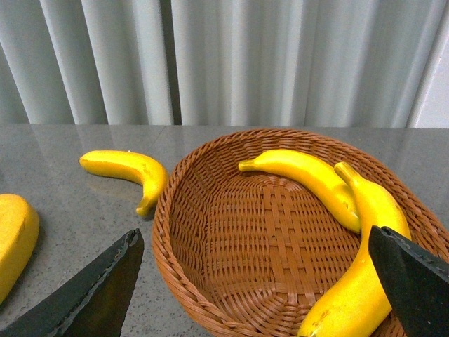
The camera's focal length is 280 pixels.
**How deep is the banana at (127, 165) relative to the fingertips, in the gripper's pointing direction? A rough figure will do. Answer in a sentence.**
The remaining forward travel before the fingers are even with the banana at (127, 165) is 0.28 meters.

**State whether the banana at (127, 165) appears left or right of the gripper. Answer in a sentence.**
Aligning the TCP with the banana at (127, 165) requires a shift to the left.

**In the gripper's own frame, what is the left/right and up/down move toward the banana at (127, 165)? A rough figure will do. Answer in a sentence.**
To center the banana at (127, 165) on the tool axis, the gripper moves 0.15 meters left and 0.12 meters down.

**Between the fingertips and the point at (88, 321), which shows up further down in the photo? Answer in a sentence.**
The point at (88, 321) is further down in the photo.

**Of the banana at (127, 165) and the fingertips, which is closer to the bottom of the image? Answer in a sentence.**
The fingertips are closer to the bottom edge than the banana at (127, 165).

